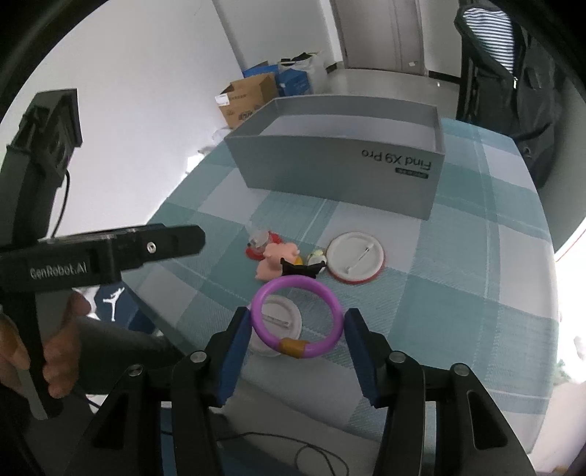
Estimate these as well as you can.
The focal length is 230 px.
the large white badge at (356, 256) broader than 2 centimetres
Answer yes or no.
=> Yes.
Now find how far the red-rimmed trinket at (262, 244) is from the open grey box at (330, 172). [cm]
=> 7.6
Need to know the nearer one: the red-rimmed trinket or the checked teal cloth.
=> checked teal cloth
Which of the black bow charm and the open grey box is at the greater distance from the camera?
=> open grey box
Tell me the distance between the checked teal cloth at (458, 300) and the small white pin badge at (278, 315). [cm]
=> 12.1
